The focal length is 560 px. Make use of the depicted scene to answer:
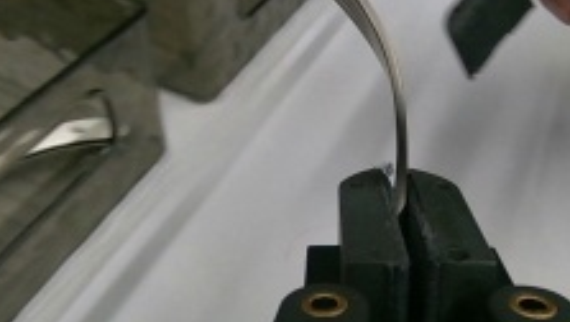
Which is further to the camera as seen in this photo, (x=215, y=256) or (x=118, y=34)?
(x=215, y=256)

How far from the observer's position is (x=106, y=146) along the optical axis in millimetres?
226

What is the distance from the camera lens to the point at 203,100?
296 millimetres

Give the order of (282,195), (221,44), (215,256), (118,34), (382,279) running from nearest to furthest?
1. (382,279)
2. (118,34)
3. (215,256)
4. (282,195)
5. (221,44)

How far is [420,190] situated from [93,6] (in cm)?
18.5

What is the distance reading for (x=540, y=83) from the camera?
320mm

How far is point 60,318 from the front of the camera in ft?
0.705

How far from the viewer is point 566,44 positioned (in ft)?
1.137

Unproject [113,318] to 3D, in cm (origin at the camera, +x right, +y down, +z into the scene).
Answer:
(-6.4, 6.0, 21.5)

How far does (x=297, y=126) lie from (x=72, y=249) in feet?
0.396

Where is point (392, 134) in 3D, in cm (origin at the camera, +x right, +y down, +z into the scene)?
(5.7, -1.4, 28.7)

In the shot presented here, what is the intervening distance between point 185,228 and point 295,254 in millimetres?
49

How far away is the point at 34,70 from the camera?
0.289 meters

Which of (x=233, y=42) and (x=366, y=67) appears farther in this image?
(x=366, y=67)

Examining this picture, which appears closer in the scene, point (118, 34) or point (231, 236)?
point (118, 34)

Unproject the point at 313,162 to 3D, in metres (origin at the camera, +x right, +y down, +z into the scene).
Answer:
(0.014, 0.001, 0.272)

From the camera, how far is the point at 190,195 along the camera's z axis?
10.12 inches

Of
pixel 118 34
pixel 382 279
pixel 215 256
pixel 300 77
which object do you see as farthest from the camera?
pixel 300 77

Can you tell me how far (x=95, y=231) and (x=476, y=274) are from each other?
198mm

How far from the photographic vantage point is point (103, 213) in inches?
9.51

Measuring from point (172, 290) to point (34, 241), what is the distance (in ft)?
0.173

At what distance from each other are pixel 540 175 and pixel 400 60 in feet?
0.356

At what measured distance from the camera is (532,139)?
287 millimetres
